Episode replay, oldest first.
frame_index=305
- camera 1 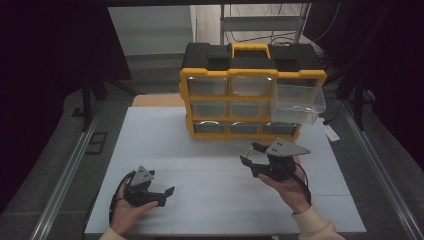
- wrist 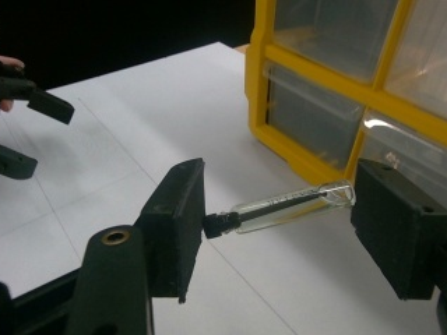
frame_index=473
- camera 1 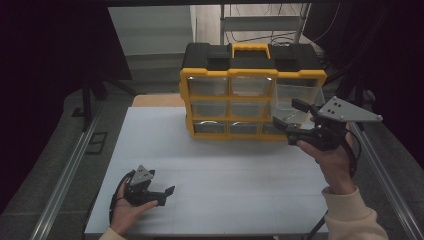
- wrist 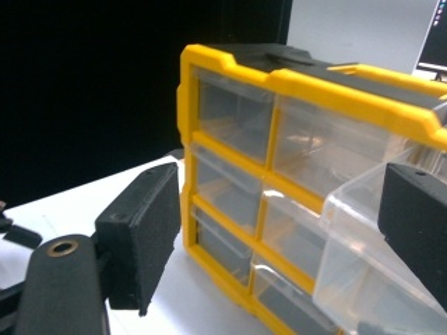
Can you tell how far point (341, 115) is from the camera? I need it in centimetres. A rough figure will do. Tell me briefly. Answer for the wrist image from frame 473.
23cm.
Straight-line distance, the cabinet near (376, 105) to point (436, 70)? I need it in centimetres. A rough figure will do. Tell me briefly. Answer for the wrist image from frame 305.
roughly 5cm
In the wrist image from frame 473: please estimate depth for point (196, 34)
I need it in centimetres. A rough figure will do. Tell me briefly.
About 149cm from the camera.
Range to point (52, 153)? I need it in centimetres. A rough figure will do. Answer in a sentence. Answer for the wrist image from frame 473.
Point (52, 153) sits about 127cm away.
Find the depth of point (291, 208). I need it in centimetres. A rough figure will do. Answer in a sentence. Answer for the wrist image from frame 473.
It's roughly 29cm from the lens.
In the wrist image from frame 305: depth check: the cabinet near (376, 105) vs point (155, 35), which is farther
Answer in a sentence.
That would be point (155, 35).
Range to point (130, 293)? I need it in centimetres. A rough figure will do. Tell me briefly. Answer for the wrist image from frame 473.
Roughly 7cm from the viewpoint.
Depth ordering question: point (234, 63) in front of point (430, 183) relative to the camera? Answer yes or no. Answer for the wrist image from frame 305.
no
